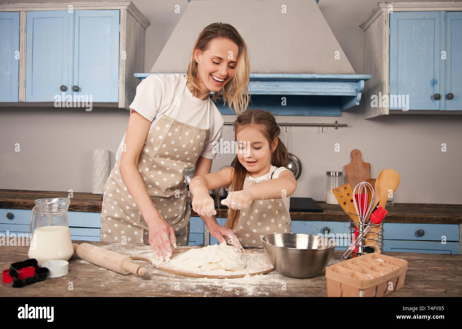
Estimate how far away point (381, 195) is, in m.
0.978
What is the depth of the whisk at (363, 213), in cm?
97.3
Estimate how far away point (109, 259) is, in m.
0.851
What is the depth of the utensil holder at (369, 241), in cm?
95.6
